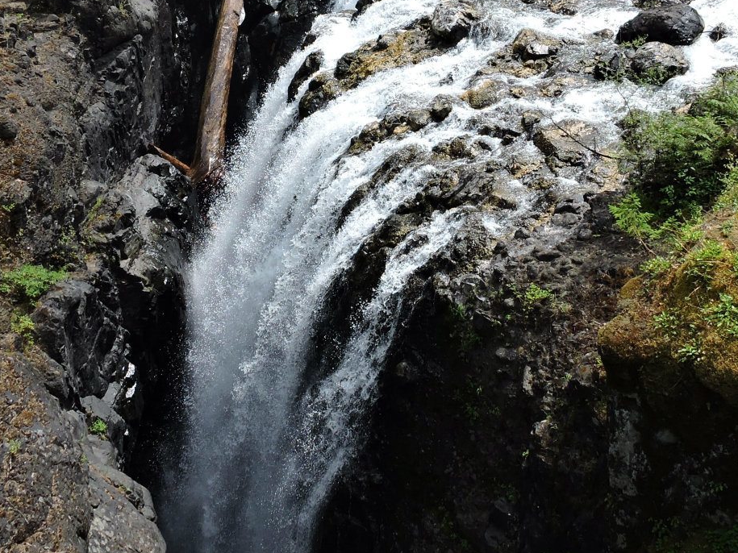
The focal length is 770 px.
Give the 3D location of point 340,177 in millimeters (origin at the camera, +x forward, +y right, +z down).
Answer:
(9907, -374, -1323)

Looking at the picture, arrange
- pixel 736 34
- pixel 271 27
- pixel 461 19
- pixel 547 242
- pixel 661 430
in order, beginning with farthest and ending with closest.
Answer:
pixel 271 27 → pixel 461 19 → pixel 736 34 → pixel 547 242 → pixel 661 430

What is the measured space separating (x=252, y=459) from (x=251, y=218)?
3.62 metres

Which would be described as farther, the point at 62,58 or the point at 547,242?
the point at 62,58

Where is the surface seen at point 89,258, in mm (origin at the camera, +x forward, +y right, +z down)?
(10121, -3684, -284)

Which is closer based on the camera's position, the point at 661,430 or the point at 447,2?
the point at 661,430

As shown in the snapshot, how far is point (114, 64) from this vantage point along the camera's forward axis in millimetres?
11235

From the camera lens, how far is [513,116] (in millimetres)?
9102

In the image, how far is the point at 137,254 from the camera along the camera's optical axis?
11.5 m

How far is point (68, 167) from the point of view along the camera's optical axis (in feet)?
32.7

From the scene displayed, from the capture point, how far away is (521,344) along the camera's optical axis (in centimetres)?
721

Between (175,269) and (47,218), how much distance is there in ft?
9.37

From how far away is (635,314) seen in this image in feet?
20.8

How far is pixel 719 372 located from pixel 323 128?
22.4 feet

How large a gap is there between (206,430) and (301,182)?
3670 millimetres

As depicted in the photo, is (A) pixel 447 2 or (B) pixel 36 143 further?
(A) pixel 447 2

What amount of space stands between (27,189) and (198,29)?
7.49m

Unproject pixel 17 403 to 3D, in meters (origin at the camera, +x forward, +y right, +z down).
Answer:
(7.14, -3.20, 1.11)

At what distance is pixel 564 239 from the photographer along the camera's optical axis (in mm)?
7473

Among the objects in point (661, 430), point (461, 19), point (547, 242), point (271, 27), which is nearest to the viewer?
point (661, 430)

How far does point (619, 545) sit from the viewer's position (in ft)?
21.1

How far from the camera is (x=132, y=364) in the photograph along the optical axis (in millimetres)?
11454

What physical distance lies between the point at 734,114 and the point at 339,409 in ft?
16.6
